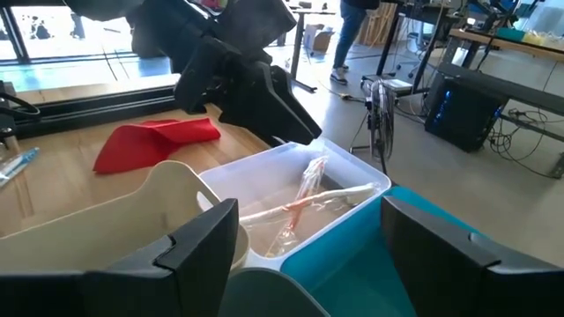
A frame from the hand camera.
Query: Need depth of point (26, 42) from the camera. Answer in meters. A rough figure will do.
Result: 2.59
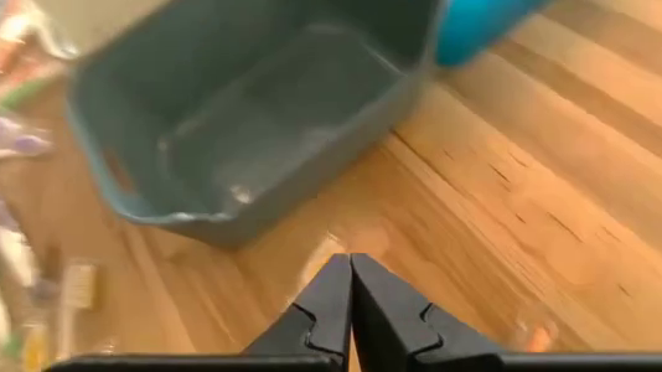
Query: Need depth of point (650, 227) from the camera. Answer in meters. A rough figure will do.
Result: 0.21
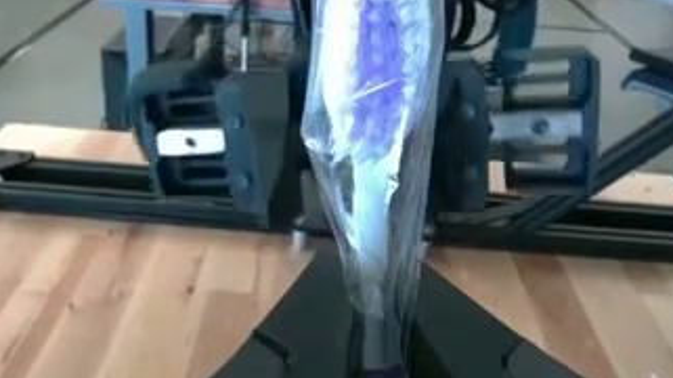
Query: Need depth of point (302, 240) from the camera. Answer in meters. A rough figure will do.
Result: 0.60
